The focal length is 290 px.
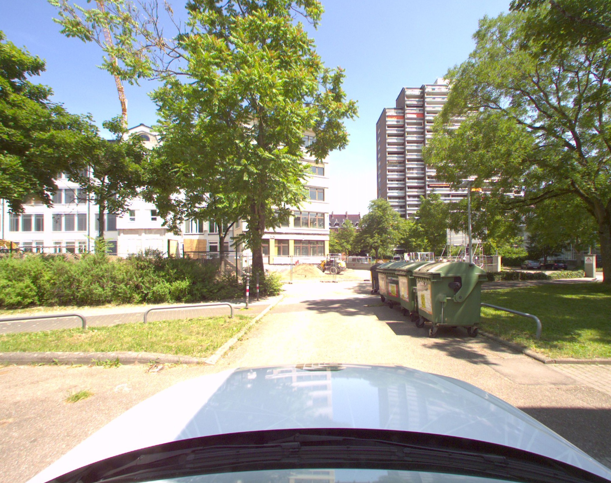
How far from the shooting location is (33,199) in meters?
10.9

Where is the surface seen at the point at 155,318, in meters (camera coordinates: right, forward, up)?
(-3.92, 7.55, -2.00)

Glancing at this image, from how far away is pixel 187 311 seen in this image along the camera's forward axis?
8462 mm

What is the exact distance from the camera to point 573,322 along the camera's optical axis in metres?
5.74

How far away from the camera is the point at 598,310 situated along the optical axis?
701cm

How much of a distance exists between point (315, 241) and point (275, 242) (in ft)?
21.7

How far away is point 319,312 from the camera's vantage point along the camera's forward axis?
841 cm

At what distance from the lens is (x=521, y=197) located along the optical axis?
15.0 meters

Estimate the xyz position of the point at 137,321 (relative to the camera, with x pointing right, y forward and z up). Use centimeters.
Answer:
(-422, 726, -199)

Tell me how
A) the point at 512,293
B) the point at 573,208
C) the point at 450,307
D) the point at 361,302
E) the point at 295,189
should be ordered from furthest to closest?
the point at 573,208 > the point at 512,293 > the point at 361,302 > the point at 295,189 > the point at 450,307

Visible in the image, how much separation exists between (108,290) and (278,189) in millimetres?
6552

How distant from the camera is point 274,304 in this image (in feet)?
32.5

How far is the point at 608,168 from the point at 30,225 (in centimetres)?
6802

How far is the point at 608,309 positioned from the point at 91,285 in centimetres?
1517

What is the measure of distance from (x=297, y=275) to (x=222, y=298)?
62.8 ft

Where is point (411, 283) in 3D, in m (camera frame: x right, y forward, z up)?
(2.59, 6.83, -1.01)

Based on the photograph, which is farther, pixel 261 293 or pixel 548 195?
pixel 548 195

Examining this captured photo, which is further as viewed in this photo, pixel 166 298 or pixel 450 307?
pixel 166 298

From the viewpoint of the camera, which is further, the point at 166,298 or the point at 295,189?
the point at 166,298

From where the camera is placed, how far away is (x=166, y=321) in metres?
6.85

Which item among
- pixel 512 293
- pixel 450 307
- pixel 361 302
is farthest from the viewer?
pixel 512 293

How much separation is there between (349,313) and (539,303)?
5808 millimetres

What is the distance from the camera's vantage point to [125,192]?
446 inches
